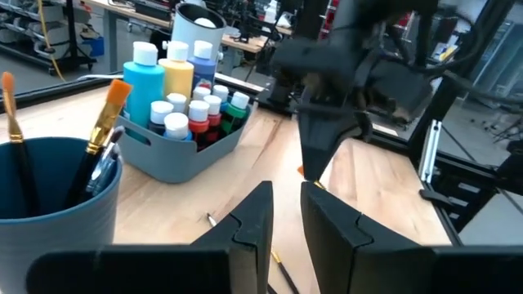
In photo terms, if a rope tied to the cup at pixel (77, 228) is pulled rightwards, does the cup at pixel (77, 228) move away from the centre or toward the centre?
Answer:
Toward the centre
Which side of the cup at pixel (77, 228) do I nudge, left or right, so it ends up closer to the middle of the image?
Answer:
Left
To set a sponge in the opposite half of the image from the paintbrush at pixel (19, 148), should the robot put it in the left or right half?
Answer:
Right
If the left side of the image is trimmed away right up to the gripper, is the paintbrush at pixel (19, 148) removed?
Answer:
Yes
